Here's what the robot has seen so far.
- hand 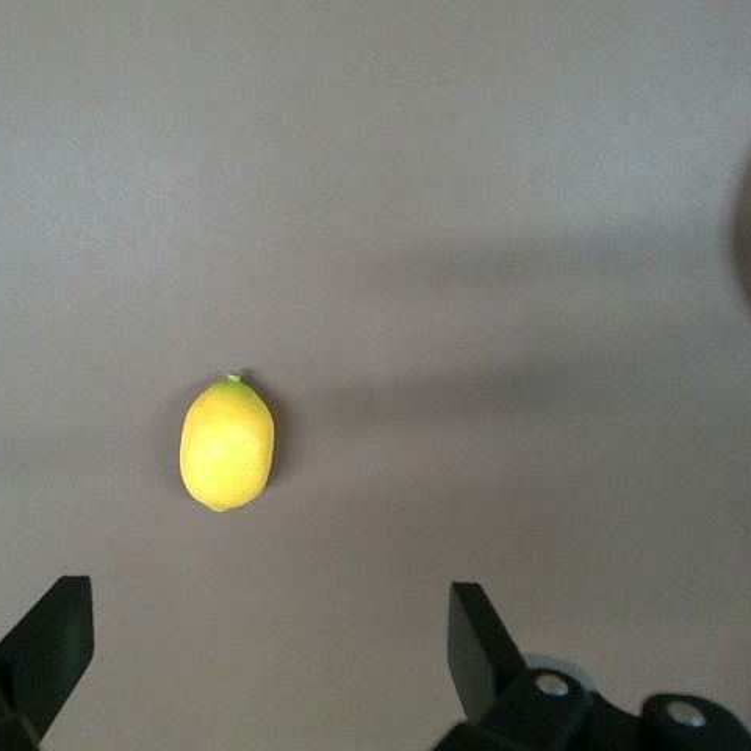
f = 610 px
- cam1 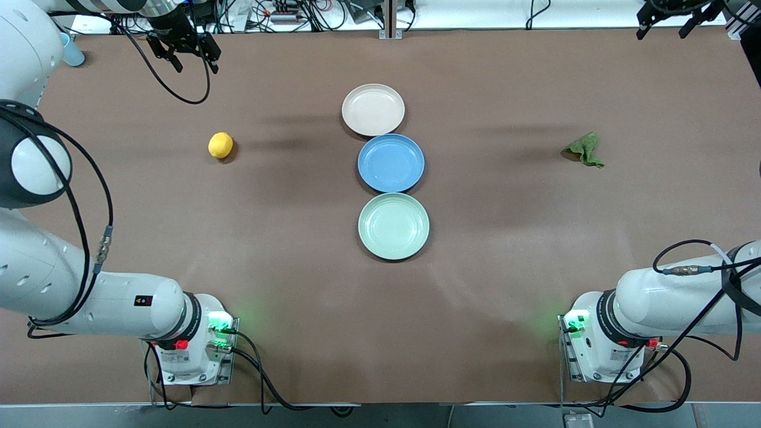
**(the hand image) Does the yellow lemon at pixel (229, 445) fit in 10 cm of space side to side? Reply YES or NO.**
YES

